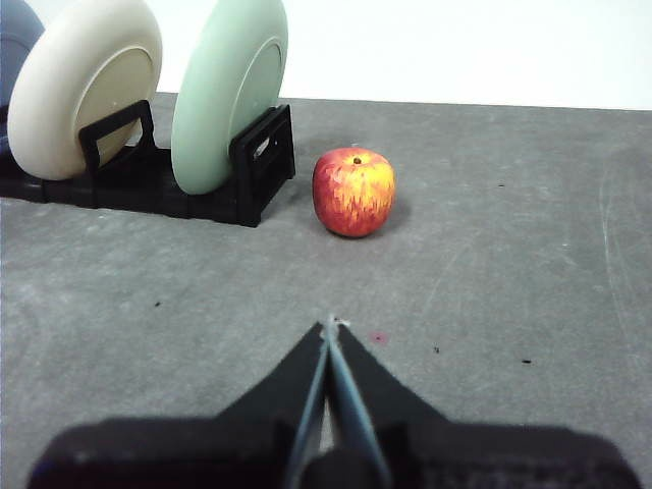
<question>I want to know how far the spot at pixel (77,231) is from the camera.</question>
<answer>413 mm.</answer>
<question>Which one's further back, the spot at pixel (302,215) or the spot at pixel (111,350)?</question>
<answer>The spot at pixel (302,215).</answer>
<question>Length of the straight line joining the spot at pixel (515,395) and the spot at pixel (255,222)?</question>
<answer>254 mm.</answer>
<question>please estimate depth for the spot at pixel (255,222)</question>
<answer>412 mm.</answer>
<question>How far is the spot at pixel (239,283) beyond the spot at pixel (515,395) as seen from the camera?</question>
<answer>91 mm.</answer>
